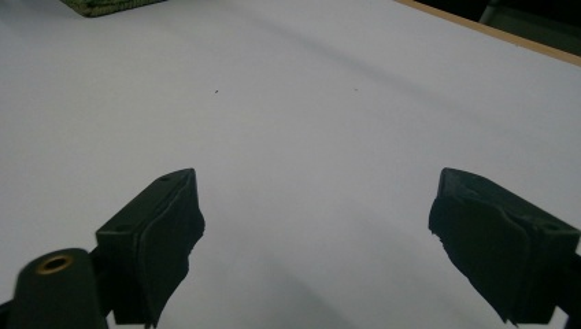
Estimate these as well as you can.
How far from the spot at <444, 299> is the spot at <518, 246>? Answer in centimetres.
8.8 cm.
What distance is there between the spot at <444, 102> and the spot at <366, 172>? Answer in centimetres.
11.8 cm.
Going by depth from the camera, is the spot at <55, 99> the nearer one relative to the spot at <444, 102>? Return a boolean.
True
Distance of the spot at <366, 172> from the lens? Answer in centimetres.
18.7 cm.
